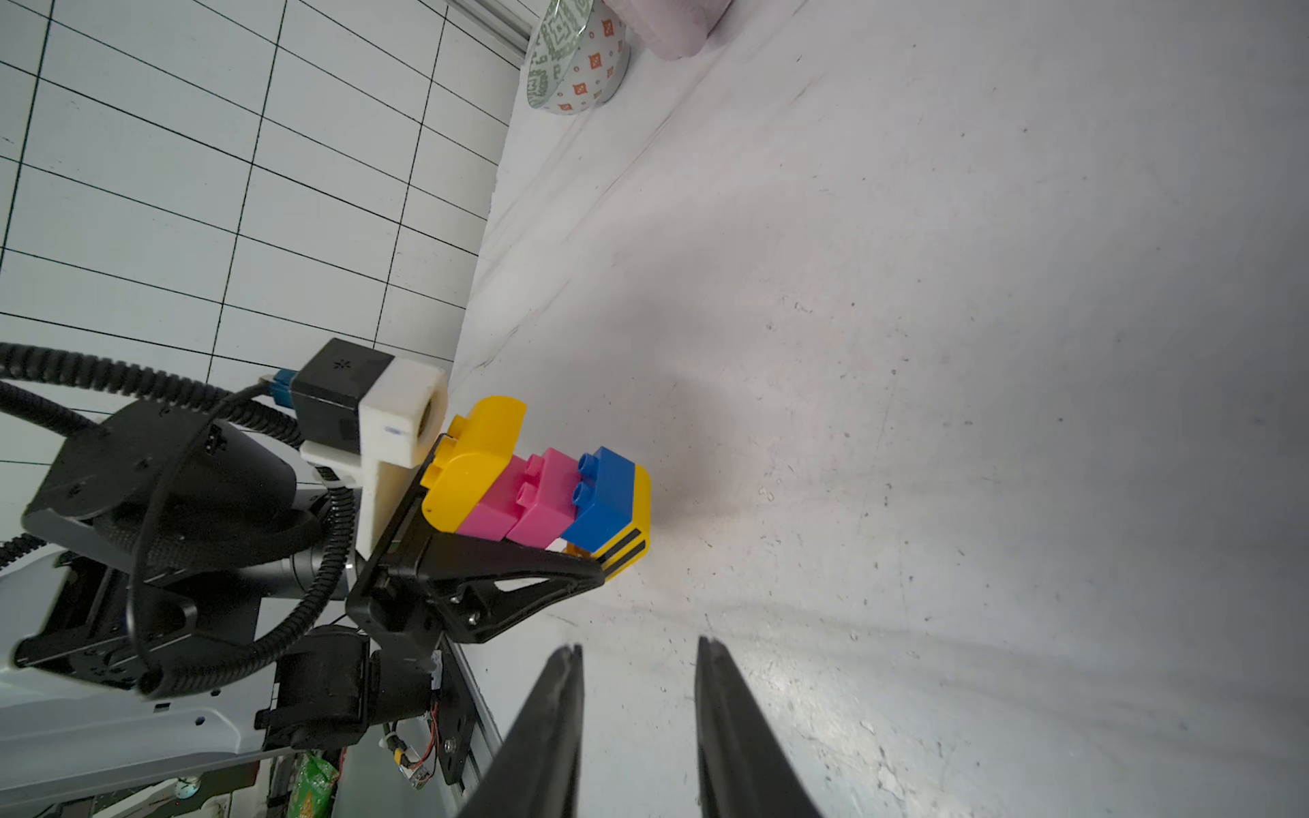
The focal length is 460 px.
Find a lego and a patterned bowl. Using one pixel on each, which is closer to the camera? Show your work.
Lego: pixel (474, 450), depth ≈ 18.9 cm
Patterned bowl: pixel (579, 49), depth ≈ 35.4 cm
Depths: 18.9 < 35.4
Answer: lego
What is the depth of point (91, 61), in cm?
47.8
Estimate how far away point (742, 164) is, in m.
0.266
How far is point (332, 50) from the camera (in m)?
0.588
